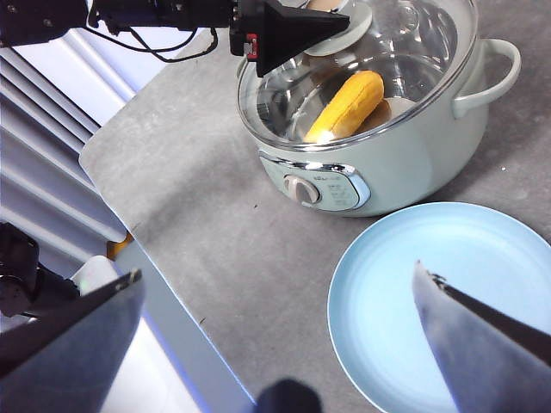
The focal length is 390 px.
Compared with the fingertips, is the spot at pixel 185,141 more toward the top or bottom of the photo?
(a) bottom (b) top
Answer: (b)
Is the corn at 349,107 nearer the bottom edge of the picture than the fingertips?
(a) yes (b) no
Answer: (b)
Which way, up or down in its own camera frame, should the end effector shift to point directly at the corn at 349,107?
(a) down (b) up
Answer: (b)
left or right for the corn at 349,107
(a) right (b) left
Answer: (a)
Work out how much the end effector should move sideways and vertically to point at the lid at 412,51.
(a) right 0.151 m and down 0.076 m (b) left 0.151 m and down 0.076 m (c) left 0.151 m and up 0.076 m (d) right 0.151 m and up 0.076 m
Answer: (d)
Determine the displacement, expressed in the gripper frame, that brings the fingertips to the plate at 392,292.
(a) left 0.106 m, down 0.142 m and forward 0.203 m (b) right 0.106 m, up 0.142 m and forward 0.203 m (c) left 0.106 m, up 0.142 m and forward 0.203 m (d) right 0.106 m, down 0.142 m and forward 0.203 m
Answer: (d)
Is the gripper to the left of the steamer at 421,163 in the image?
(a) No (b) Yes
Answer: (b)
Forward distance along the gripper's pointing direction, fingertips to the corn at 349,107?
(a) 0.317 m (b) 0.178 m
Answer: (a)
